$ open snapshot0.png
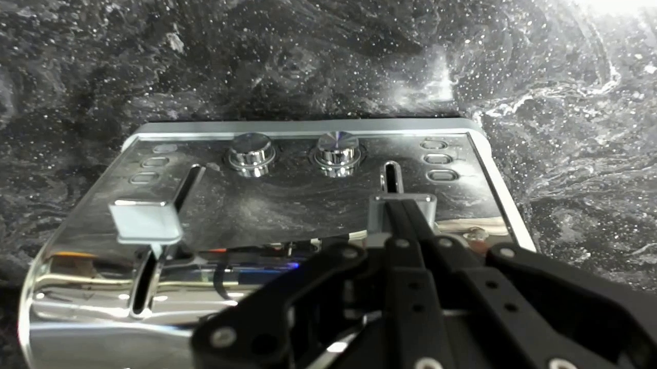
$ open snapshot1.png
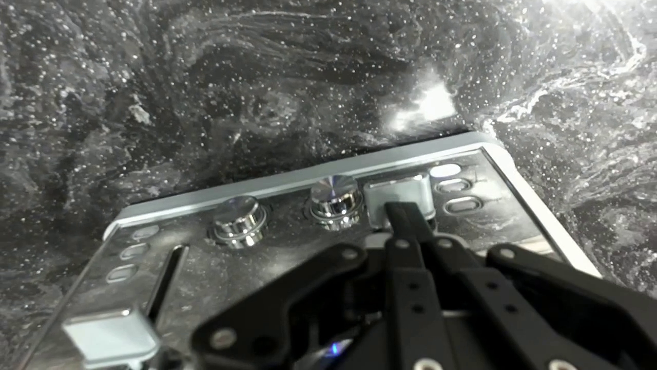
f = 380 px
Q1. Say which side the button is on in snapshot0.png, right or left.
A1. left

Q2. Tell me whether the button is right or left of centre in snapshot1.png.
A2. left

